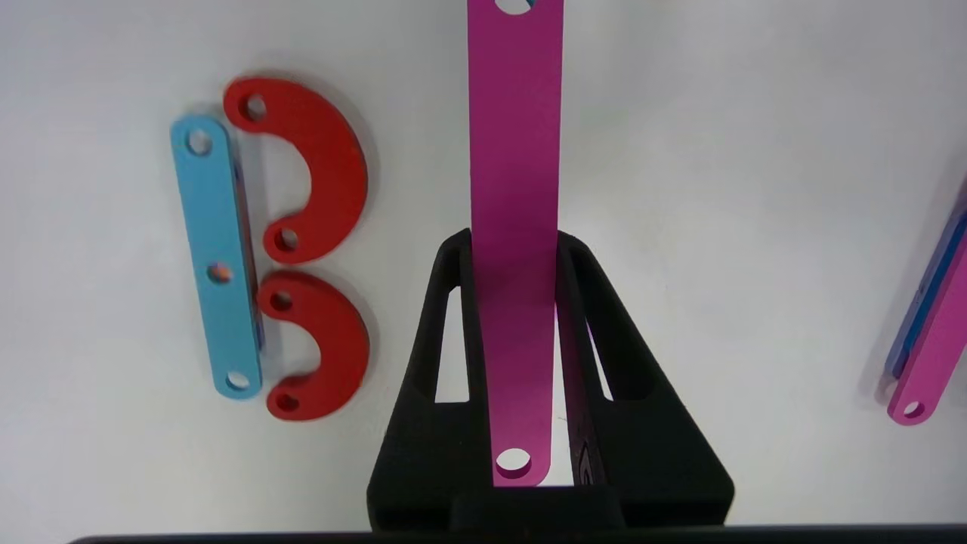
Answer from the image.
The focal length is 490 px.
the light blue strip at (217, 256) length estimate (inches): 5
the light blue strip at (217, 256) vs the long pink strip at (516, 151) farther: light blue strip
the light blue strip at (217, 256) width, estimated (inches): 1
